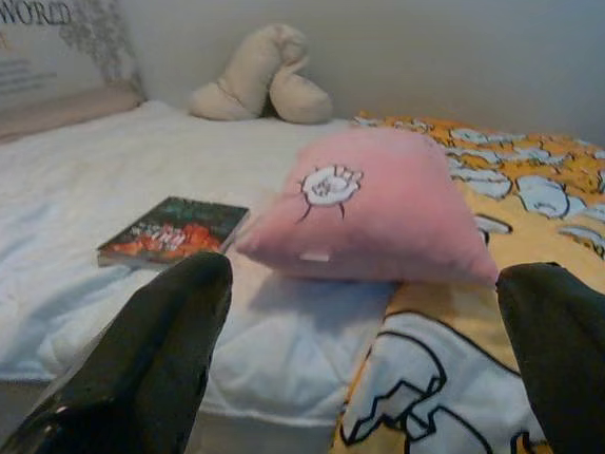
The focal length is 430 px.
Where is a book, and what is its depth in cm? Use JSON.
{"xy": [180, 227], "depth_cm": 61.3}
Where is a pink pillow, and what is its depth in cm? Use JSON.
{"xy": [370, 206], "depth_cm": 42.0}
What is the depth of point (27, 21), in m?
1.117
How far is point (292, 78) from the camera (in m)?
1.362
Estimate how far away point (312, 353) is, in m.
0.447
